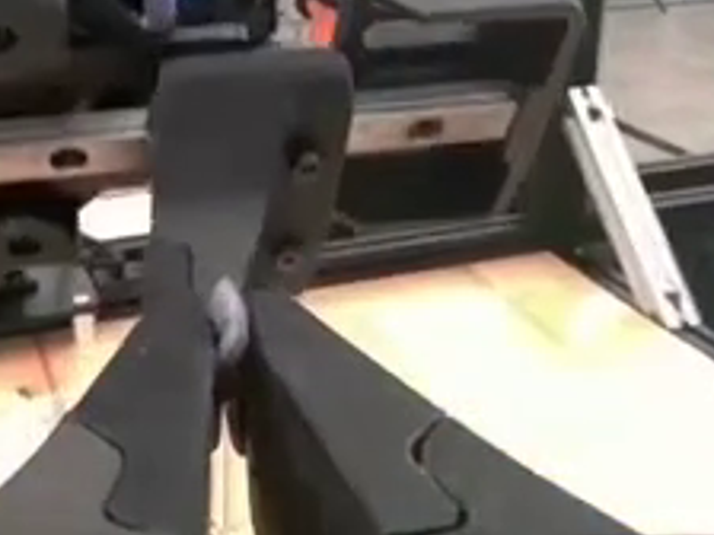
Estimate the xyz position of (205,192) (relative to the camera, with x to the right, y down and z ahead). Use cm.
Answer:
(-2.2, -1.1, 14.9)

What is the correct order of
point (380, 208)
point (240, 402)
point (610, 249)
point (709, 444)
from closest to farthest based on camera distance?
point (240, 402), point (380, 208), point (709, 444), point (610, 249)

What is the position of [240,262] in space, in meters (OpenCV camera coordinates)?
(-0.017, -0.001, 0.146)

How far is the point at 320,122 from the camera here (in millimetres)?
152

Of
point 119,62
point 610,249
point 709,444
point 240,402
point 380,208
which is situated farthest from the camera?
point 610,249

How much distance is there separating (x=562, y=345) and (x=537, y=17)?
0.453 m

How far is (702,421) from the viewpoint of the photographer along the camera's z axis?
54.3 centimetres

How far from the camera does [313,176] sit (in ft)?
0.518

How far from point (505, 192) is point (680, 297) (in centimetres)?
46.9

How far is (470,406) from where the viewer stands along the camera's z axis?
0.541 metres

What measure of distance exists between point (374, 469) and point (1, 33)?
110mm

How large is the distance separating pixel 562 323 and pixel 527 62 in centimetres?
46.6

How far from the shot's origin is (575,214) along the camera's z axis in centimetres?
69.8

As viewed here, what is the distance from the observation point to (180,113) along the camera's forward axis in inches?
5.70

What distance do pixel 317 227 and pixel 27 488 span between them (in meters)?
0.106

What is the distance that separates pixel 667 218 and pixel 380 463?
69.2 centimetres

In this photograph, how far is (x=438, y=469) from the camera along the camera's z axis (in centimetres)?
7.1

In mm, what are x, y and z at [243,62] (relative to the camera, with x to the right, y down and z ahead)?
(-16, -29, 146)

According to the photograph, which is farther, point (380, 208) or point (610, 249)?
point (610, 249)

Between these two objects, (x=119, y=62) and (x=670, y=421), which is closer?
(x=119, y=62)

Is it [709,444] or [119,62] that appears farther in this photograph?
[709,444]

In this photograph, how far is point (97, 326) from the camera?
1.927 feet

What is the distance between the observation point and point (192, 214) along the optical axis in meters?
0.148
